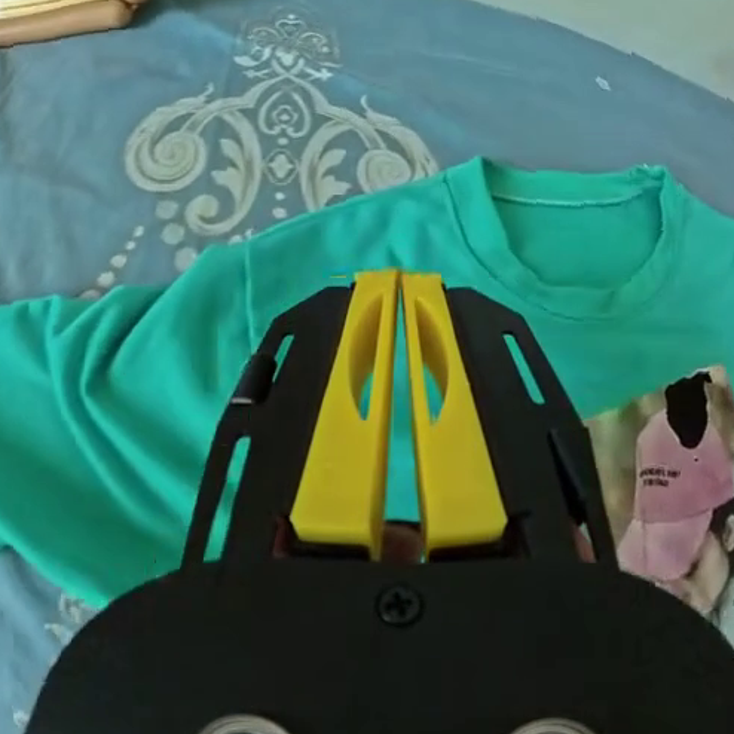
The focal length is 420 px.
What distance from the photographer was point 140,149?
29.9 centimetres

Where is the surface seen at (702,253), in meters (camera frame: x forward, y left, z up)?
(0.373, -0.385, 0.115)

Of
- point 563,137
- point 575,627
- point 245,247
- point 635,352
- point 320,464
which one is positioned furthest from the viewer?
point 563,137

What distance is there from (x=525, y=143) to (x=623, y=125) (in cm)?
19.3

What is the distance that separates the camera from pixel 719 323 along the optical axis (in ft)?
1.142

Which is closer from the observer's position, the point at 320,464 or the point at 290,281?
the point at 320,464

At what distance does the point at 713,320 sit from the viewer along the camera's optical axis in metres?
0.347

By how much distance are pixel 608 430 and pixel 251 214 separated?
0.322m

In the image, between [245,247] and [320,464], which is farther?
[245,247]

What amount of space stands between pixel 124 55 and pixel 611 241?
1.793 feet

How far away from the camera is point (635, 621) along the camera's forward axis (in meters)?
0.047

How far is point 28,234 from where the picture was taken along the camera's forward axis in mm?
263

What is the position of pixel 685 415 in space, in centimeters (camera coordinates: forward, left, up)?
(30.9, -28.1, -5.5)

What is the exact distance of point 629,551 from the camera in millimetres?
267

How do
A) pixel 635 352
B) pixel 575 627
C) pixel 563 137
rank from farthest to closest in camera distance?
pixel 563 137, pixel 635 352, pixel 575 627

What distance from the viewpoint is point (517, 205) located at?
1.117 ft

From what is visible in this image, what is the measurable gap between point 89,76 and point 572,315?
52.3 cm

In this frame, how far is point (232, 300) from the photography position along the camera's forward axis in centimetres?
25.4

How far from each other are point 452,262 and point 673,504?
27.5cm

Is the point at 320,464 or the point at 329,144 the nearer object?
the point at 320,464

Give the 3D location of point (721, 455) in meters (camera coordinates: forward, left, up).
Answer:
(0.303, -0.324, -0.098)

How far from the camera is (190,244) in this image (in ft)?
0.937

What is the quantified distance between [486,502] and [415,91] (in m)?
0.426
